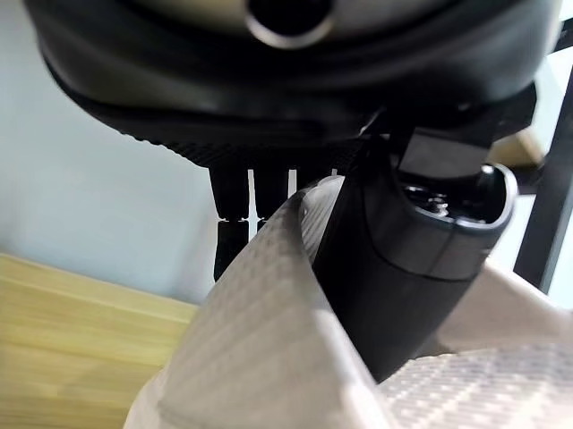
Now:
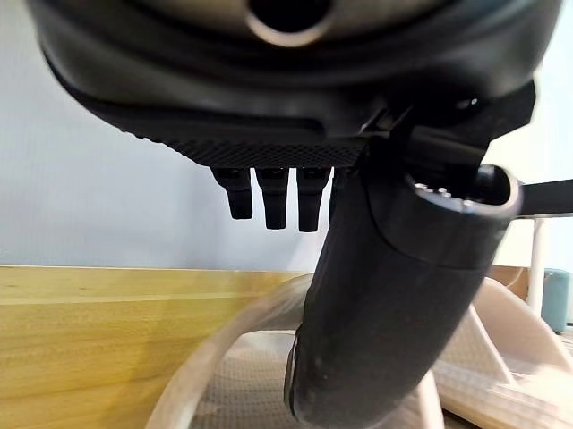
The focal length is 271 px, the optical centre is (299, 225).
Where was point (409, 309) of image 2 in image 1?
on the gripper
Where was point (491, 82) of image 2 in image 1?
on the gripper
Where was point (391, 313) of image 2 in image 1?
on the gripper
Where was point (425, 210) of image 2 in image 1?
on the gripper
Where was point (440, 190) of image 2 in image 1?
on the gripper
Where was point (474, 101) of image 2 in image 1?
on the gripper
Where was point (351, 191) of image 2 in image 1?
on the gripper
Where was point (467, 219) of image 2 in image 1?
on the gripper
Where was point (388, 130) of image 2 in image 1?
on the gripper
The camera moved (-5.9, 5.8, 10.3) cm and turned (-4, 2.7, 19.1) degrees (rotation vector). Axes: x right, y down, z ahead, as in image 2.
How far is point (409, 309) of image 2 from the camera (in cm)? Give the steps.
Match in image 1: it moves with the camera, so can't triangulate
Depth ≈ 6.4 cm
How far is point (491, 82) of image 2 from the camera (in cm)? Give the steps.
Match in image 1: it moves with the camera, so can't triangulate
Depth ≈ 4.9 cm
